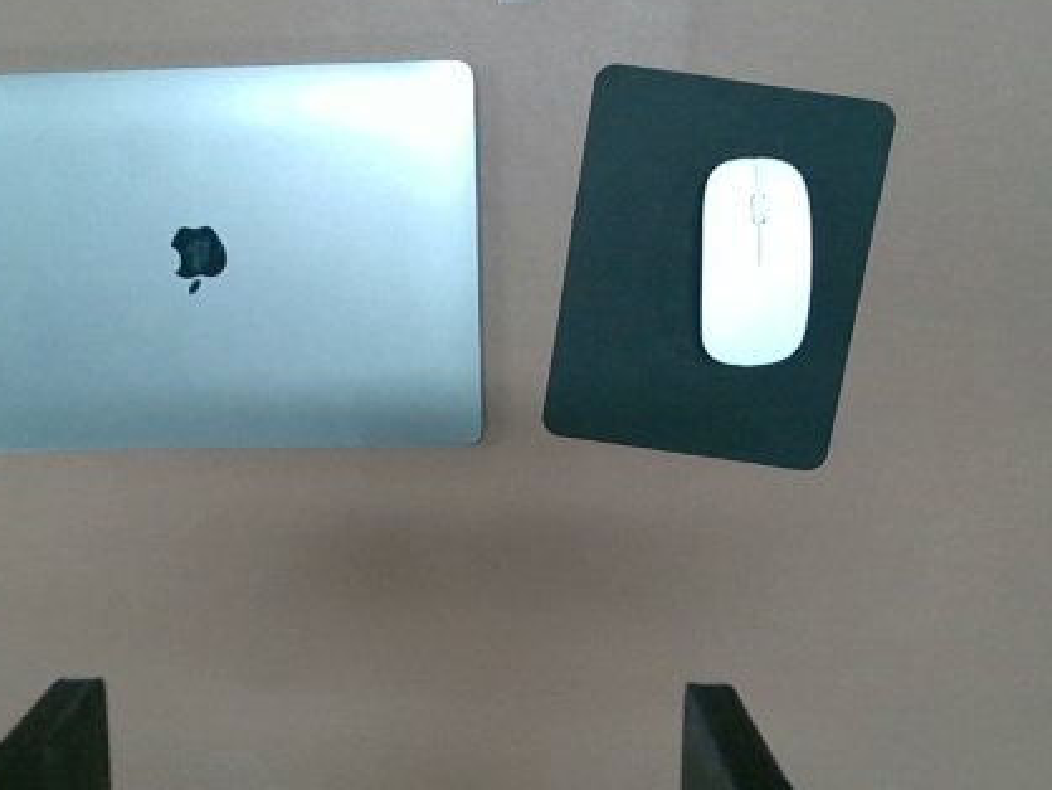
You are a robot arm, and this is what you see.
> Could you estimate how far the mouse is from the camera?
Around 20.1 in.
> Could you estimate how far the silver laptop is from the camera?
Around 21.1 in.
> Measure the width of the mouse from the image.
Around 2.3 in.
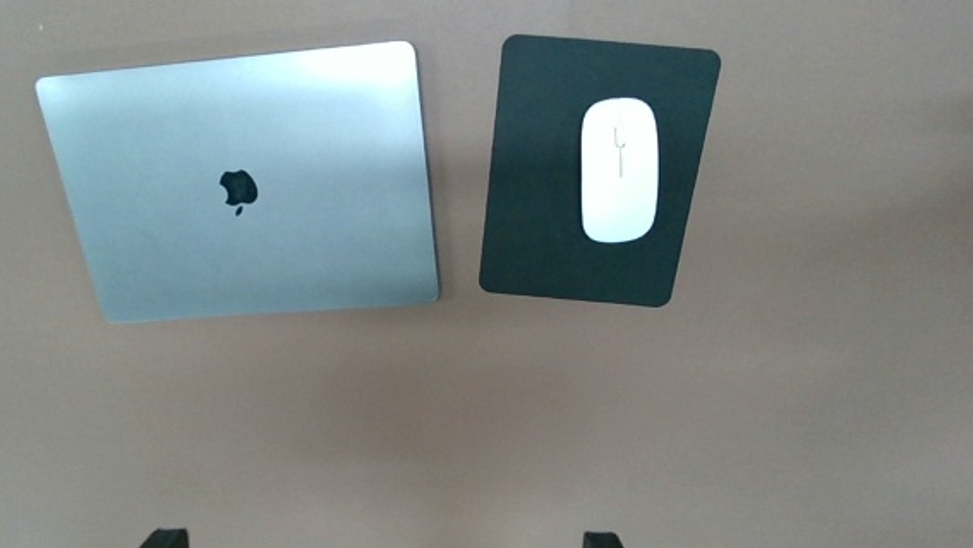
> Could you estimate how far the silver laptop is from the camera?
Around 21.2 in.
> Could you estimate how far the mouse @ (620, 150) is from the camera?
Around 19.6 in.
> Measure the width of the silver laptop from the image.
Around 8.3 in.
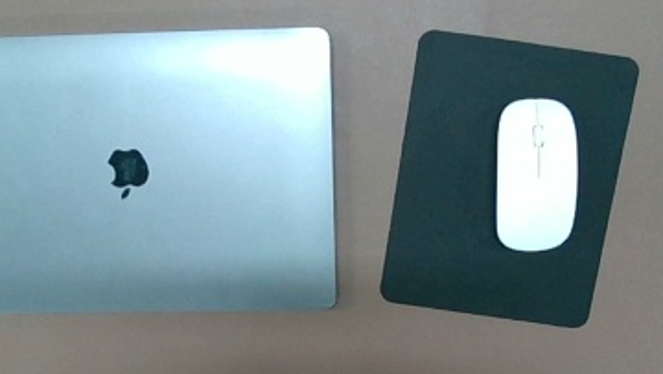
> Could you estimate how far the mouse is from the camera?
Around 20.1 in.
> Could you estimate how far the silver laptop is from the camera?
Around 21.1 in.
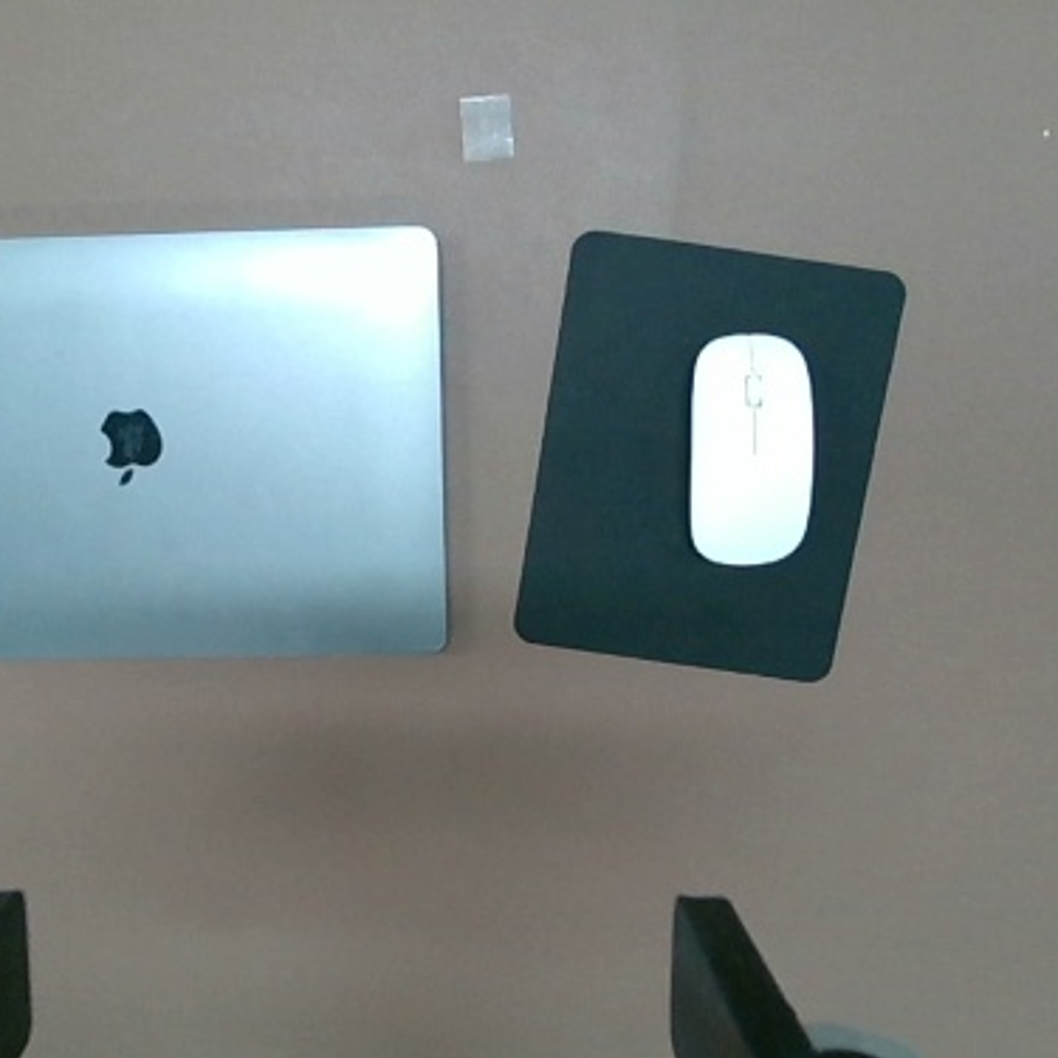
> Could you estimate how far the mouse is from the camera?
Around 20.3 in.
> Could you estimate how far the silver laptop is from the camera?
Around 21.3 in.
